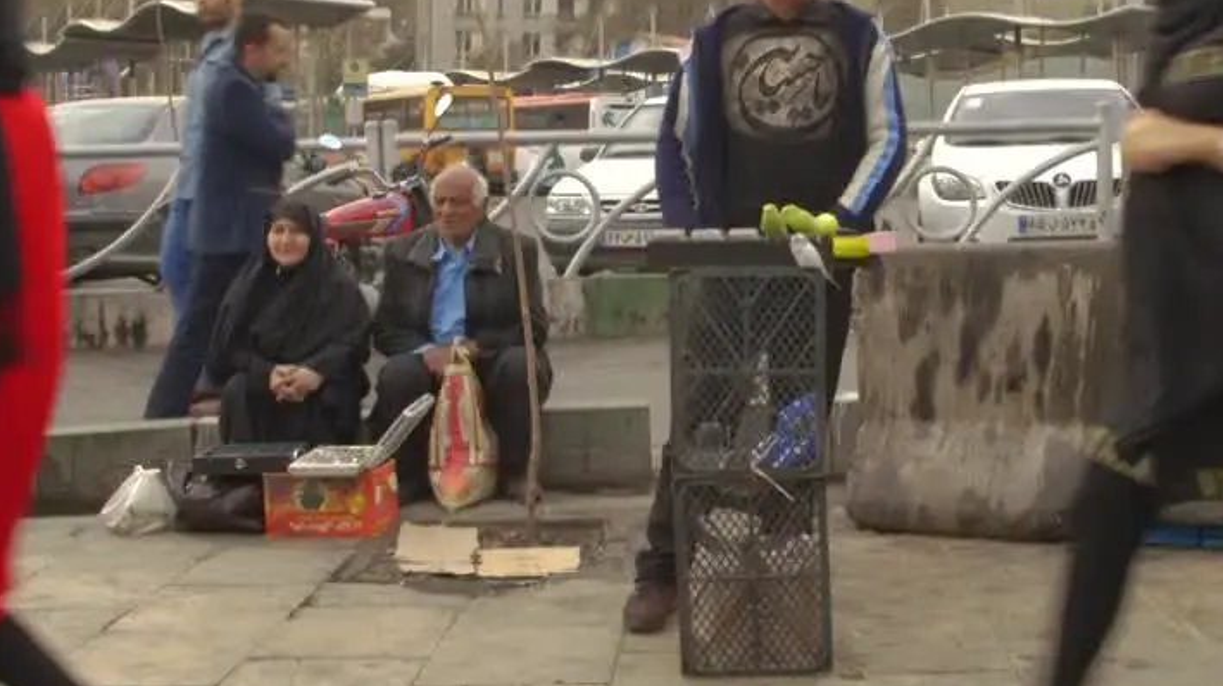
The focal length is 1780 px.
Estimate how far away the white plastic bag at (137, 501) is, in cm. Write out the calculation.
Edges: (100, 510), (176, 510)
Actual size ≈ 26.8 cm
Apparent size = 176 − 100 = 76 px
Distance = focal length × actual size / apparent size = 1780 × 26.8 / 76 = 627.7 cm
